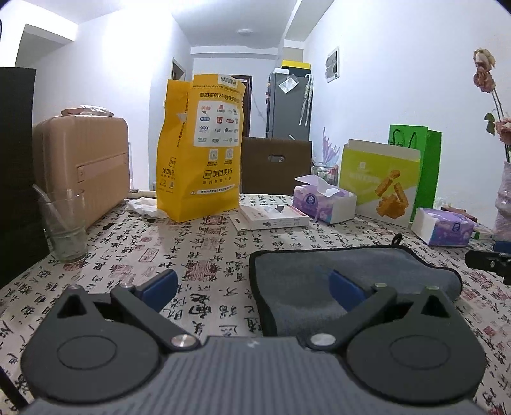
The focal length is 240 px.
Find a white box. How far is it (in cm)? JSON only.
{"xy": [261, 216], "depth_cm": 47.0}
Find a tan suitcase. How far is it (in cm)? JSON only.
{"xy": [79, 152], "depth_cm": 33.9}
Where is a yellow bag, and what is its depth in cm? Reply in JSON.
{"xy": [199, 144], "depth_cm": 43.4}
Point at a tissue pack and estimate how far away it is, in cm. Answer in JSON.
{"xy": [442, 228], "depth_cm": 38.4}
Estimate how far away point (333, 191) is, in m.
0.504
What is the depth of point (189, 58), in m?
3.716
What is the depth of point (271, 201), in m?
0.670
